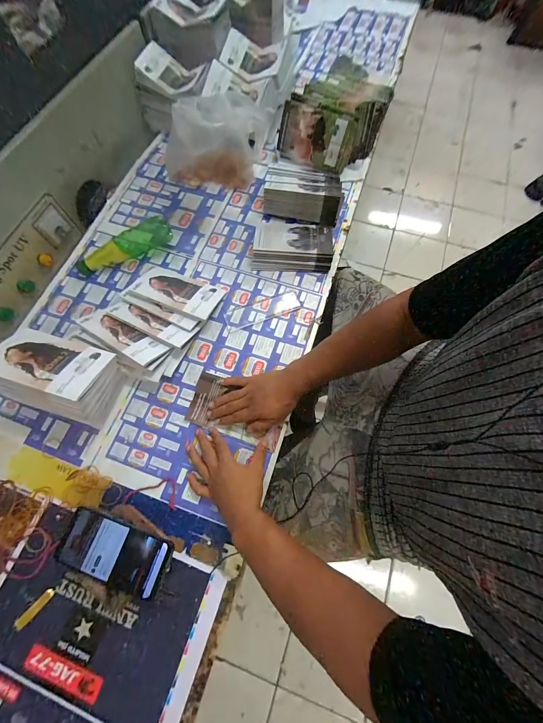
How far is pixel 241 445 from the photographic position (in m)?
0.49

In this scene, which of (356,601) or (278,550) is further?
(278,550)

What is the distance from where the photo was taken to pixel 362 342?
1.399ft

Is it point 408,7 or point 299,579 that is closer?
point 299,579

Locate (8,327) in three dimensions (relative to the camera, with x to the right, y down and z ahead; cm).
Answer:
(-57.9, -7.4, 59.7)

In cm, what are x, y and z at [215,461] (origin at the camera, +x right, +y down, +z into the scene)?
(-9.3, 16.7, 45.2)

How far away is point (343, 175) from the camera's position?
2.340 ft

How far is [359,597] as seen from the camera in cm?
29.6

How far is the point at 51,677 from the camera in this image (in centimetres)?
38.1

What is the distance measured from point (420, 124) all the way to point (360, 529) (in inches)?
104.79

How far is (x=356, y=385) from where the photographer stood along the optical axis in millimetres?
516

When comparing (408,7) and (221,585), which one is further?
(408,7)

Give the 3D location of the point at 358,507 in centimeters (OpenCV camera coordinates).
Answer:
(13.8, 23.2, 42.9)

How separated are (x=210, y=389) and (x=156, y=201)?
530 millimetres

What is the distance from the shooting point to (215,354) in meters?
0.55

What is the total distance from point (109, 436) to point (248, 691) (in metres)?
1.11

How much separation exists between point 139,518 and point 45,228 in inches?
26.08

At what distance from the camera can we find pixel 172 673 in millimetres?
383

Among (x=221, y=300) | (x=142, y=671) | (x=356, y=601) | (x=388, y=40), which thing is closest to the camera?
(x=356, y=601)

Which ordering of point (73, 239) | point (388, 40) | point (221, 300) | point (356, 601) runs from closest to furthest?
point (356, 601) → point (221, 300) → point (73, 239) → point (388, 40)

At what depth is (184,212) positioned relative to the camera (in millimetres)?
681

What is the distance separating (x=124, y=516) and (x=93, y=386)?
0.688ft

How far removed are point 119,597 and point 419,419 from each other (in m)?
0.47
